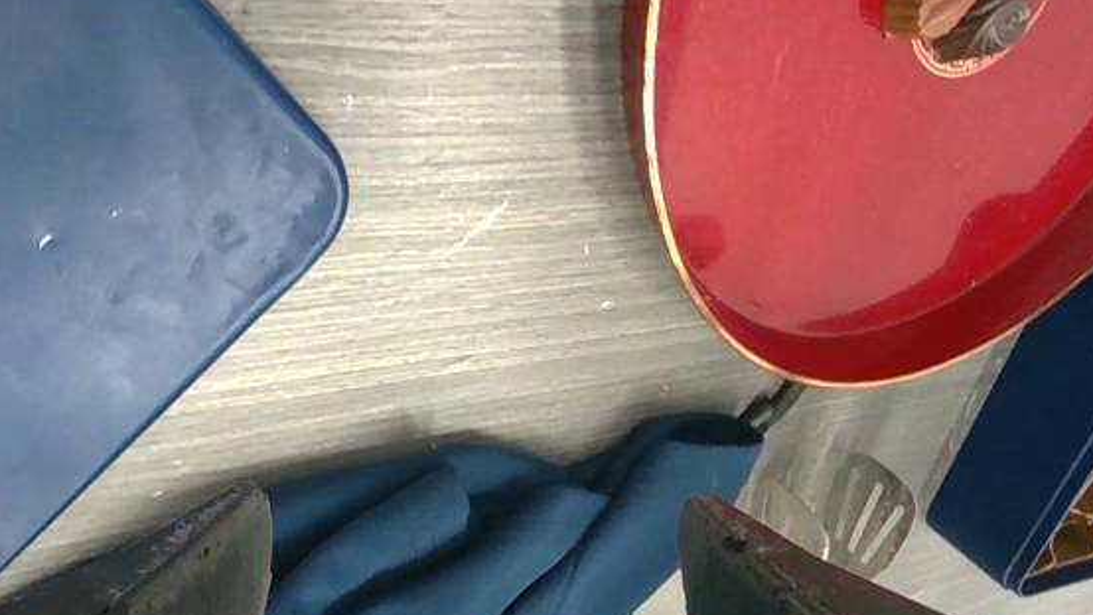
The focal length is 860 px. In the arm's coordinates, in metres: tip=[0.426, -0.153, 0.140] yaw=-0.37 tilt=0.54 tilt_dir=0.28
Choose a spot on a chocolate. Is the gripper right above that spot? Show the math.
Chocolate: at (987, 32)
Going straight down, the gripper lands at: (303, 270)
Error right in the image ~ 0.230 m
Error up in the image ~ 0.048 m
Image right, in the arm's axes = (cos(yaw), sin(yaw)) = (cos(-0.37), sin(-0.37)) = (0.932, -0.362)
Image up, in the arm's axes = (-sin(yaw), cos(yaw)) = (0.362, 0.932)
Move = error right * image right + error up * image up = 0.230 * (0.932, -0.362) + 0.048 * (0.362, 0.932) = (0.232, -0.039) m
Goal = tip + move = (0.426, -0.153) + (0.232, -0.039) = (0.658, -0.192) m
Distance to move = sqrt(0.232**2 + (-0.039)**2) = 0.235 m
Lined up (within 0.02 m)? 0.235 >= 0.02, so no
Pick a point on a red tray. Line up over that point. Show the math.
Red tray: at (888, 200)
Going straight down, the gripper lands at: (303, 270)
Error right in the image ~ 0.230 m
Error up in the image ~ -0.015 m, after correcting for the viewing angle (in raw pixels, the point is above the landing spot)
Image right, in the arm's axes = (cos(yaw), sin(yaw)) = (cos(-0.37), sin(-0.37)) = (0.932, -0.362)
Image up, in the arm's axes = (-sin(yaw), cos(yaw)) = (0.362, 0.932)
Move = error right * image right + error up * image up = 0.230 * (0.932, -0.362) + (-0.015) * (0.362, 0.932) = (0.209, -0.097) m
Goal = tip + move = (0.426, -0.153) + (0.209, -0.097) = (0.635, -0.250) m
Distance to move = sqrt(0.209**2 + (-0.097)**2) = 0.230 m
Lined up before the move (within 0.02 m)? 0.230 >= 0.02, so no
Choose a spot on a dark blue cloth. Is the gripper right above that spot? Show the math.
Dark blue cloth: at (476, 558)
Going straight down, the gripper lands at: (303, 270)
Error right in the image ~ 0.042 m
Error up in the image ~ -0.106 m
Image right, in the arm's axes = (cos(yaw), sin(yaw)) = (cos(-0.37), sin(-0.37)) = (0.932, -0.362)
Image up, in the arm's axes = (-sin(yaw), cos(yaw)) = (0.362, 0.932)
Move = error right * image right + error up * image up = 0.042 * (0.932, -0.362) + (-0.106) * (0.362, 0.932) = (0.001, -0.114) m
Goal = tip + move = (0.426, -0.153) + (0.001, -0.114) = (0.427, -0.267) m
Distance to move = sqrt(0.001**2 + (-0.114)**2) = 0.114 m
Lined up (within 0.02 m)? 0.114 >= 0.02, so no
